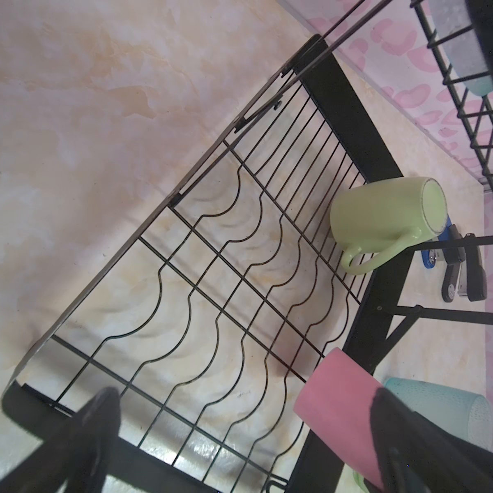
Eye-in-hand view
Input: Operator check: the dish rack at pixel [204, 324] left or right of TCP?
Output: left
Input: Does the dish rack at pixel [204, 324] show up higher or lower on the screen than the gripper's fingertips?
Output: higher
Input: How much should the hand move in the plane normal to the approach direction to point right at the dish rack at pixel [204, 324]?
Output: left 3.4 cm and down 10.0 cm
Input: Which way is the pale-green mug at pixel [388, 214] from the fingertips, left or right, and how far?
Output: right 16.4 cm
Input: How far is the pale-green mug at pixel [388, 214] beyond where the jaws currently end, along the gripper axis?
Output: roughly 22.0 cm
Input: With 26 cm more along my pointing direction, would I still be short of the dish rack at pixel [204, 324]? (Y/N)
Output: N
